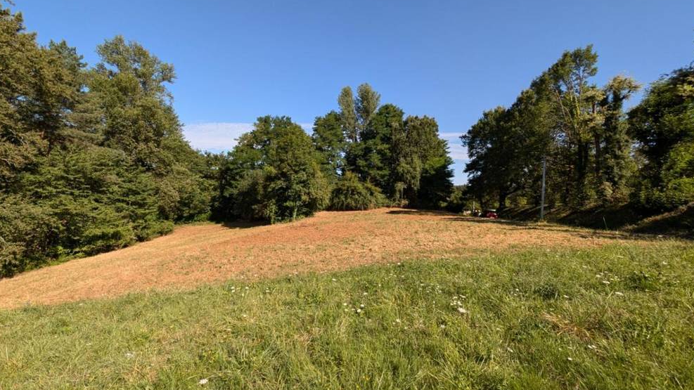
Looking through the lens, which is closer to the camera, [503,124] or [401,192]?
[503,124]

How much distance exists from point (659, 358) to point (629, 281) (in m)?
2.31

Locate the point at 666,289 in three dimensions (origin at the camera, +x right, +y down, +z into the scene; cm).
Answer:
(402, 118, 345)

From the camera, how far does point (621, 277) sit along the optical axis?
4096 mm

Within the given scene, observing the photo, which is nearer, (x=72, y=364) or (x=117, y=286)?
(x=72, y=364)

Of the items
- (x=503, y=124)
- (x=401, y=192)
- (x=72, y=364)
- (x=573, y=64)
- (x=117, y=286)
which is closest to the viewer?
(x=72, y=364)

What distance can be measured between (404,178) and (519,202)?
16.4 metres

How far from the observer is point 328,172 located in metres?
38.5

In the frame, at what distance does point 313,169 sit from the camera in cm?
2743

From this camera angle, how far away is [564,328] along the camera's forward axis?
283 centimetres

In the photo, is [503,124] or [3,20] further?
[503,124]

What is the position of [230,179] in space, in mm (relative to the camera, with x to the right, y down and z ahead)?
(-14518, -1935, 34495)

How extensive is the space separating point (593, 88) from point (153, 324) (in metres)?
27.6

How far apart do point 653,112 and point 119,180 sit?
36.0m

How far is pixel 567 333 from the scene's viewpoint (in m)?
2.76

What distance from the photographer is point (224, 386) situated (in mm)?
2595

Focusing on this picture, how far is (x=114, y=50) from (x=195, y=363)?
3684 centimetres

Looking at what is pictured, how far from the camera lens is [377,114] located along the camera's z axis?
4353cm

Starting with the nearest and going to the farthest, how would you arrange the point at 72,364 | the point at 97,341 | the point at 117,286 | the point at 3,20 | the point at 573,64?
1. the point at 72,364
2. the point at 97,341
3. the point at 117,286
4. the point at 3,20
5. the point at 573,64

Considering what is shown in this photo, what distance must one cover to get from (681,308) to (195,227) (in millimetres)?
35062

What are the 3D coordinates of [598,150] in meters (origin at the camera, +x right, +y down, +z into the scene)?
(17.89, -3.21, 19.55)

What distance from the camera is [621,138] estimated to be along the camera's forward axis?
1752 centimetres

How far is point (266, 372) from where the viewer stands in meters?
2.68
